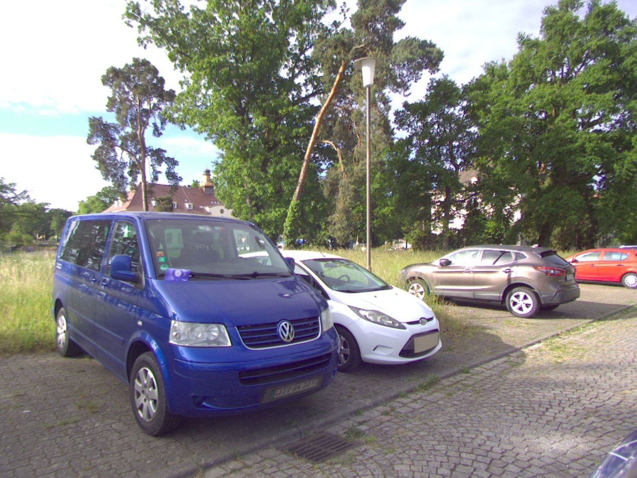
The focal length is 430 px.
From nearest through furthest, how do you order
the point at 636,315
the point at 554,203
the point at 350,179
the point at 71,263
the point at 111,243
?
the point at 111,243, the point at 71,263, the point at 636,315, the point at 350,179, the point at 554,203

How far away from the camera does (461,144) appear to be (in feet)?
144

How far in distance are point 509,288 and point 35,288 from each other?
401 inches

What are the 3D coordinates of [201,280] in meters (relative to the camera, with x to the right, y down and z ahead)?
(-1.04, 0.35, 3.70)

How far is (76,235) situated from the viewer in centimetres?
565

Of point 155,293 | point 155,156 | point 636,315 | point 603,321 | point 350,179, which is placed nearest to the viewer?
point 155,293

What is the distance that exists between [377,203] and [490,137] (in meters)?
29.6

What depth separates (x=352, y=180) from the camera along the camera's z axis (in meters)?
32.5

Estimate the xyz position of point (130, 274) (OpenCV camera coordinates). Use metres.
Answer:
(-1.70, 0.31, 3.74)

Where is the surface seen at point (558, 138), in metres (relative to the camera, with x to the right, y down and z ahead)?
(23.00, -9.35, 44.07)

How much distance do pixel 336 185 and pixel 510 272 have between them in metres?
25.2

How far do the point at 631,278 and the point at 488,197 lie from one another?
70.5 feet

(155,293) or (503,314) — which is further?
(503,314)

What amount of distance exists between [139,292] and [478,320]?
25.4 feet

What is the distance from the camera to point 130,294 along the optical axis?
12.8 ft

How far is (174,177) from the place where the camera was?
47.2 m

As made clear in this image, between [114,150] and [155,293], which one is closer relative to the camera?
[155,293]

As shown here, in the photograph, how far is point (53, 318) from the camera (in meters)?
6.17

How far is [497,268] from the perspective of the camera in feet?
34.9

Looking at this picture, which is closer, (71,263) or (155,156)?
(71,263)

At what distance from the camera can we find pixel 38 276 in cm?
723

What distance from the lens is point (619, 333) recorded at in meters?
8.28

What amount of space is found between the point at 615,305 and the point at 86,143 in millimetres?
46924
